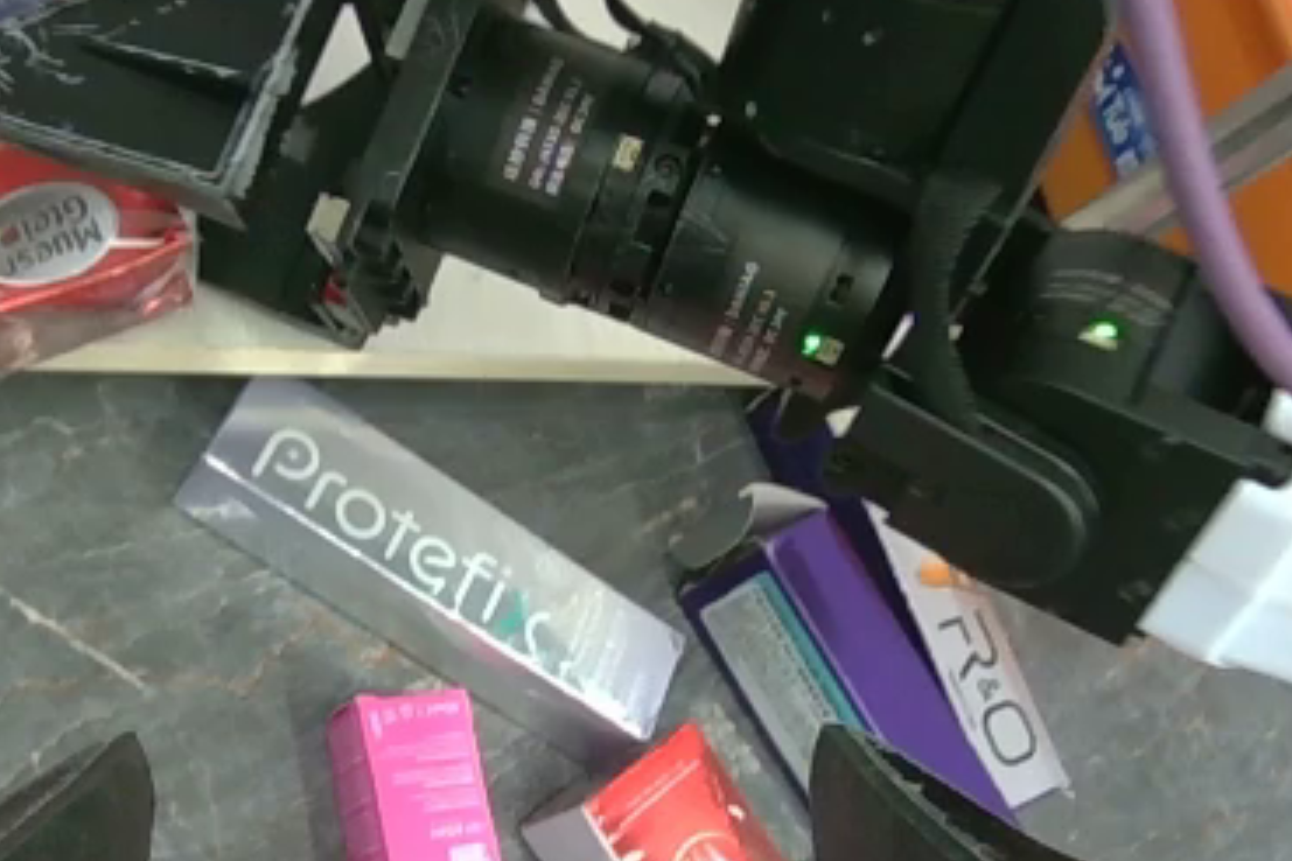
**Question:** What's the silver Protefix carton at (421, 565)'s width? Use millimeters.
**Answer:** Looks like 54 mm.

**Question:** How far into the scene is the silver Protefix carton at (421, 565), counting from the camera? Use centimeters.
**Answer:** Estimated at 42.8 cm.

